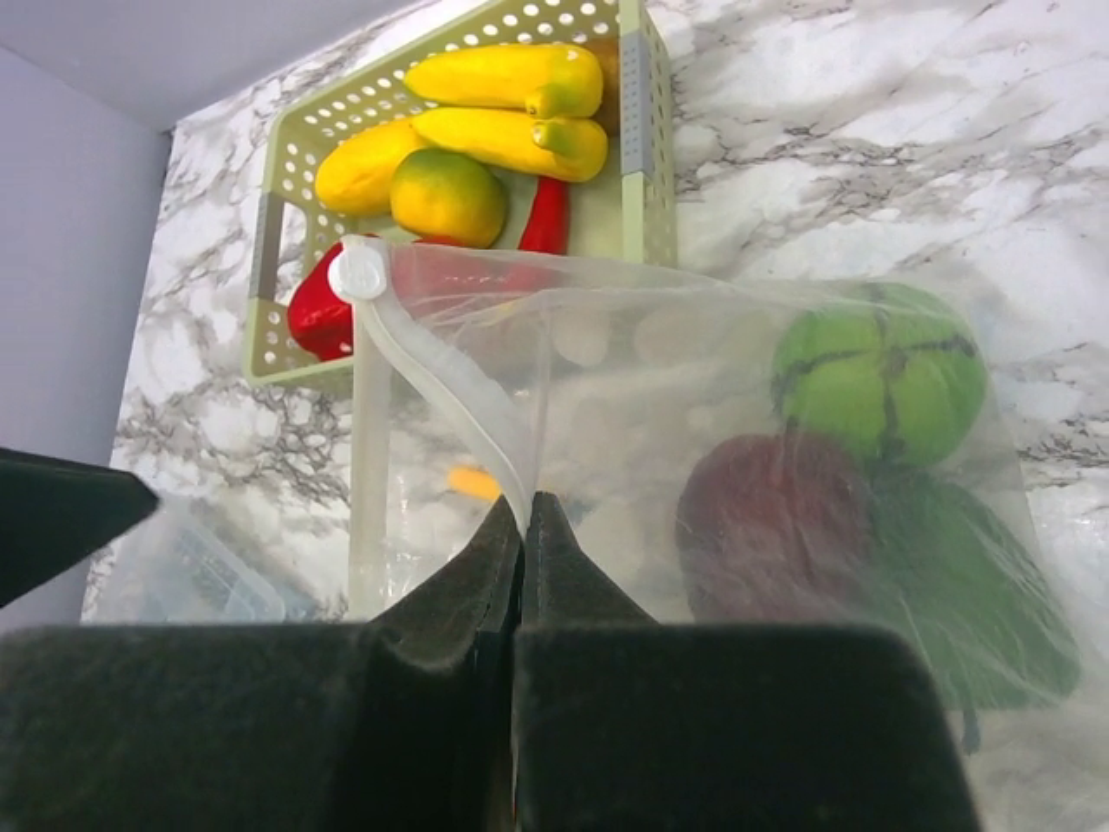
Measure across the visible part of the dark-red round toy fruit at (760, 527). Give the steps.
Actual span ~ 9.0 cm
Edge pixels: (676, 527), (869, 527)
Span in pixels = 869 - 676 = 193 px
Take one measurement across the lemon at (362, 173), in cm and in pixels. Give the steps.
Actual span ~ 8.2 cm
Edge pixels: (337, 212), (399, 118)
Span in pixels = sqrt((399 - 337)**2 + (212 - 118)**2) = 113 px
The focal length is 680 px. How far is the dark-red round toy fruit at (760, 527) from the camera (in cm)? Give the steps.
Distance = focal length * actual span / span in pixels = 680 * 9.0 / 193 = 31.7 cm
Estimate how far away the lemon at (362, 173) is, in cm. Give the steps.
Distance = focal length * actual span / span in pixels = 680 * 8.2 / 113 = 49.3 cm
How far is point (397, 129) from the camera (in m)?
0.46
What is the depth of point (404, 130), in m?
0.46
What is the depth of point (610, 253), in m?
0.41
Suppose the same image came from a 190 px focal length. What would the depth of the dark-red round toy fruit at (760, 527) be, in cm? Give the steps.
Distance = focal length * actual span / span in pixels = 190 * 9.0 / 193 = 8.9 cm
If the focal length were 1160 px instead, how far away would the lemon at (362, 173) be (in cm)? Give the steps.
Distance = focal length * actual span / span in pixels = 1160 * 8.2 / 113 = 84.2 cm
